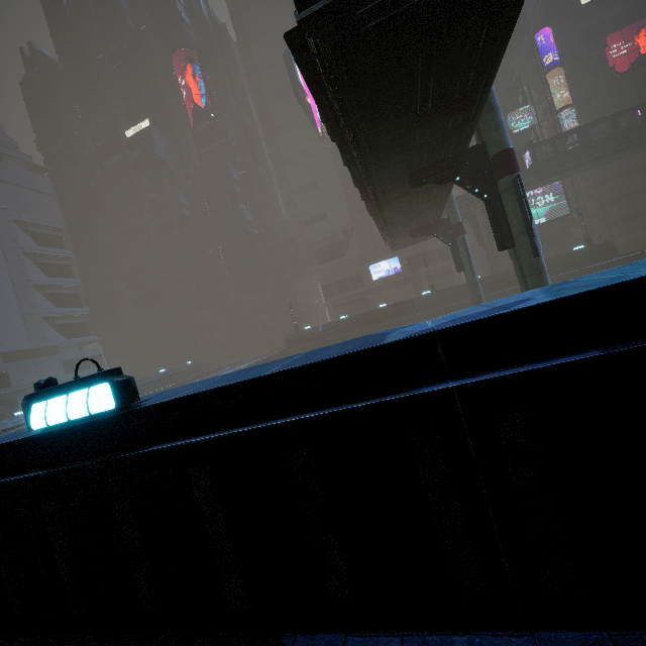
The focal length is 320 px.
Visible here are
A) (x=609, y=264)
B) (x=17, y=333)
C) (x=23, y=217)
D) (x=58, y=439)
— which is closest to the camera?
(x=58, y=439)

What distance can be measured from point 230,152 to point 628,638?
7295 cm

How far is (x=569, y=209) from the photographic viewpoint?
4550 cm

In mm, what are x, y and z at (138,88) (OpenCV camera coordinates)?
(-36268, -46205, 63594)

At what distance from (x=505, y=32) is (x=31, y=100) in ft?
333

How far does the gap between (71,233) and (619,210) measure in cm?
9967

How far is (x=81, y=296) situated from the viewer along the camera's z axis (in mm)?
68125

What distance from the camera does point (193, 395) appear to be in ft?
9.14

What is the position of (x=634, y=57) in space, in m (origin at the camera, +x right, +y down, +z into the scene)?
(39.77, -33.97, 41.25)

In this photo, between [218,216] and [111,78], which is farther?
[111,78]

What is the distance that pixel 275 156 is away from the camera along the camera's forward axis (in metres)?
64.2

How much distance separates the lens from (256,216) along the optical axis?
6319 centimetres

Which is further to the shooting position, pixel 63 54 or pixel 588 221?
pixel 63 54

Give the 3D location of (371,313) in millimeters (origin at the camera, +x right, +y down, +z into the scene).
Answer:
(6730, -1318, 44406)

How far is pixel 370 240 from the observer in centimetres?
5775

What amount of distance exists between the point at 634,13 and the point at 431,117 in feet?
191

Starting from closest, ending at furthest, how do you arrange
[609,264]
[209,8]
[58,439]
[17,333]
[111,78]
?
[58,439] → [609,264] → [17,333] → [209,8] → [111,78]

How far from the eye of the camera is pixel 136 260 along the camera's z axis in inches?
2773

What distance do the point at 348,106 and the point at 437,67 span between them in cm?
255

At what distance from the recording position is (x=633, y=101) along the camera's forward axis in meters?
44.0

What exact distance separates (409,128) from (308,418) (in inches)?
490

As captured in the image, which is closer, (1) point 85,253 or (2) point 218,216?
(2) point 218,216

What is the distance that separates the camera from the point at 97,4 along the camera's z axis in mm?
64438
